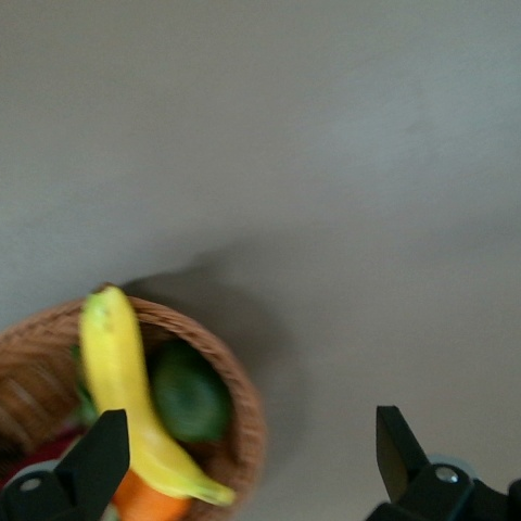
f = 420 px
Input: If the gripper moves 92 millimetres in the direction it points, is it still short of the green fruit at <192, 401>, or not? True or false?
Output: true
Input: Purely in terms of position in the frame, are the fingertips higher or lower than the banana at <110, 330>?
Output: lower
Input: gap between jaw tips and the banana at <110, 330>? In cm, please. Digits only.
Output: 18.2
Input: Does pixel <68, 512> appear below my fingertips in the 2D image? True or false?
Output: true
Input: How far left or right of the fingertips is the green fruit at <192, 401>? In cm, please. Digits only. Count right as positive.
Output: -6.0
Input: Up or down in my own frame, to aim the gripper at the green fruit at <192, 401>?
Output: down
